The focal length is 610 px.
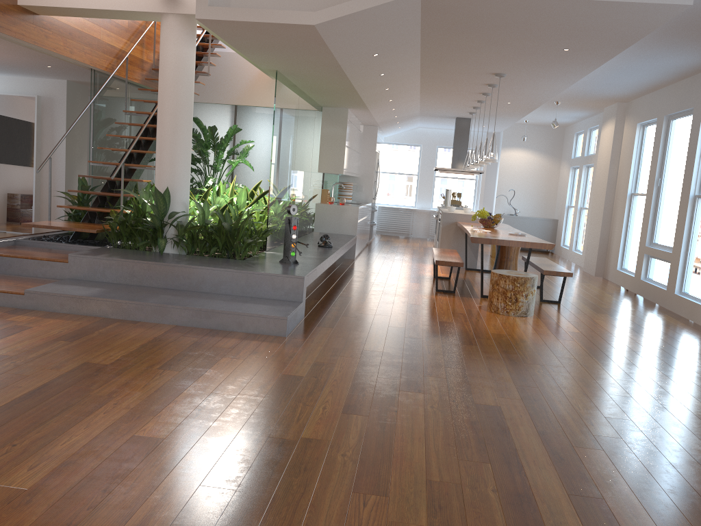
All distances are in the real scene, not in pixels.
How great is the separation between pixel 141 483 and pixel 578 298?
6238 millimetres

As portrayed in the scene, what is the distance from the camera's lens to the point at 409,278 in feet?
25.9

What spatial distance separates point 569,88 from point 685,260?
9.73 ft

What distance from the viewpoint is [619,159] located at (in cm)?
934

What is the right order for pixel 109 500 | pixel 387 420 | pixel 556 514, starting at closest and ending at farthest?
pixel 109 500 → pixel 556 514 → pixel 387 420

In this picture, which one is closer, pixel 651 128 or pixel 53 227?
pixel 53 227

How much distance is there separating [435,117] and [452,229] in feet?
10.5

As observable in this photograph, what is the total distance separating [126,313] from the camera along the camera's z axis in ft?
15.3

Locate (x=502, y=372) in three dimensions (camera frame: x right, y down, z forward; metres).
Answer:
(1.02, 0.74, 4.07)

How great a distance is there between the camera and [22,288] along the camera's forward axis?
4861 millimetres

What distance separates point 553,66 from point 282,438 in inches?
200

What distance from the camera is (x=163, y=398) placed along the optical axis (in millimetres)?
3147

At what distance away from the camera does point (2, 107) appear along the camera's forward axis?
359 inches

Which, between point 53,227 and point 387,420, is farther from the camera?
point 53,227

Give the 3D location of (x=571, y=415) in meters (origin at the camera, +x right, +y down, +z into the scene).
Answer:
(1.23, 0.85, 3.37)

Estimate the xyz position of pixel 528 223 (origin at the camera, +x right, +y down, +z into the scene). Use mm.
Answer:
(3824, -847, 13067)

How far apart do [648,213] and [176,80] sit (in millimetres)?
6095

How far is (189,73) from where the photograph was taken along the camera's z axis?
5.70 meters

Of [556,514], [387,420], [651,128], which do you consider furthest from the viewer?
[651,128]

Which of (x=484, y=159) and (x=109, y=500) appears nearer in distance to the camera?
(x=109, y=500)

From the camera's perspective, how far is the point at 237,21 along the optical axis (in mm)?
4403

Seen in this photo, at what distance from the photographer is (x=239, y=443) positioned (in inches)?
106

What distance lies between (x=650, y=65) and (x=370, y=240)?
6422 mm
